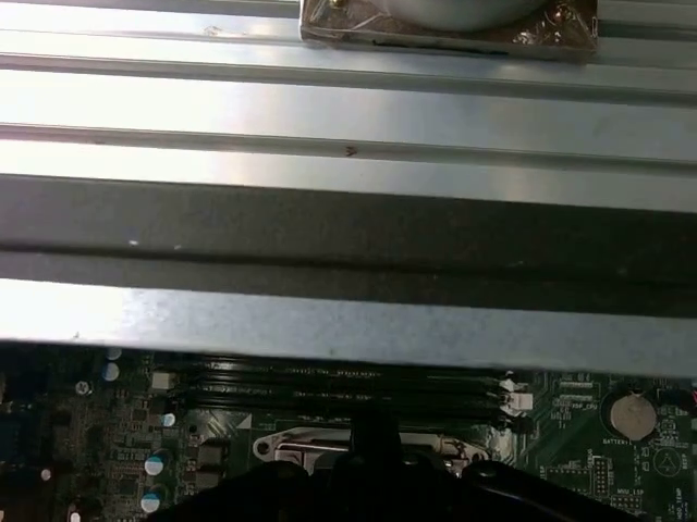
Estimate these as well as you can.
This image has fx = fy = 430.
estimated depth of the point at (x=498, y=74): 23.4 centimeters
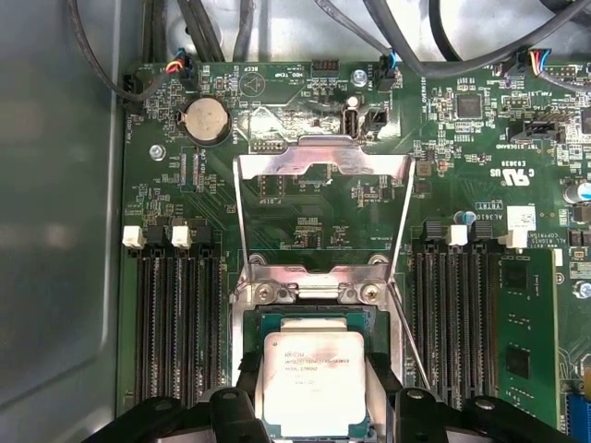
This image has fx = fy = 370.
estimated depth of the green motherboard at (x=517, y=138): 16.8 centimeters
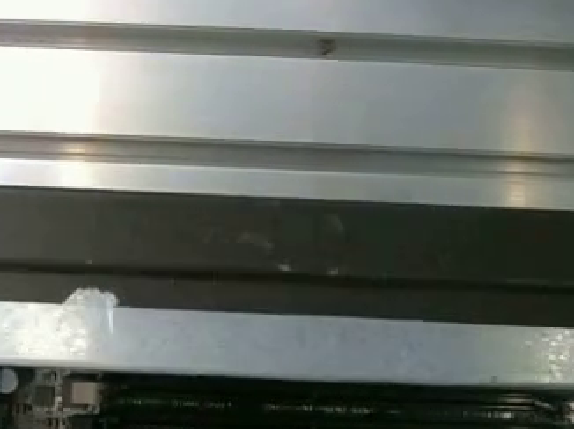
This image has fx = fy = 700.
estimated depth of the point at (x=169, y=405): 21.3 centimeters
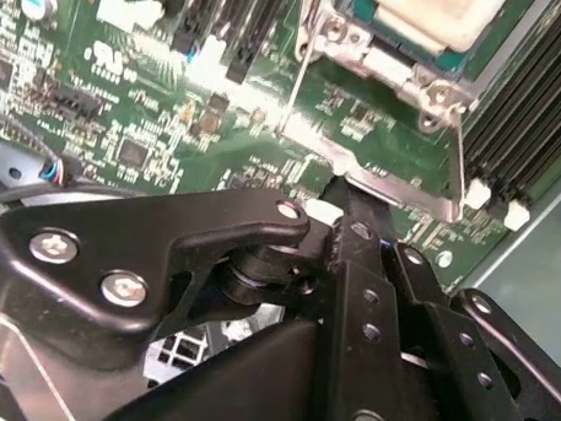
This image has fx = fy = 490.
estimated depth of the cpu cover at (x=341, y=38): 17.3 centimeters
